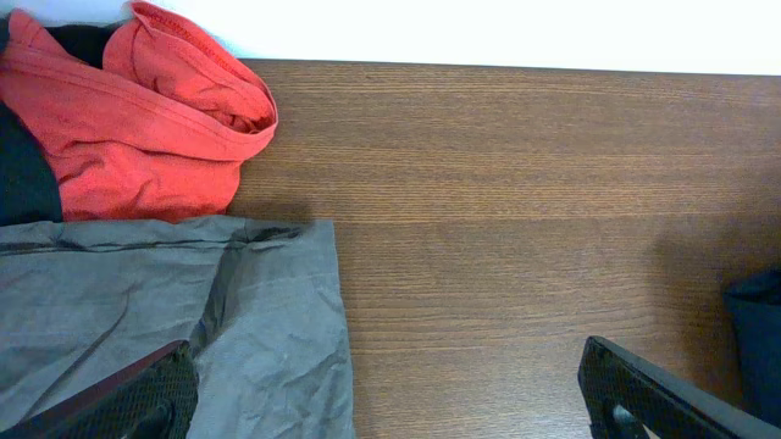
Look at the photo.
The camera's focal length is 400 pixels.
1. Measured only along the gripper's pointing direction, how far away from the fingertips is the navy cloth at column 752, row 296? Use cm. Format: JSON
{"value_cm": 21.3}
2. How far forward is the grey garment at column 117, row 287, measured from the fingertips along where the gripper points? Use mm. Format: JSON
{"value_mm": 142}
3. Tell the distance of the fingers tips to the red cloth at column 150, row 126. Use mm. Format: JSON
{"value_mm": 282}
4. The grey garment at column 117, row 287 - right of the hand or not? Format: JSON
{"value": false}
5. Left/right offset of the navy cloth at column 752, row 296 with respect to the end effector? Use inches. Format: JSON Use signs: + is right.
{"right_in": 12.6}
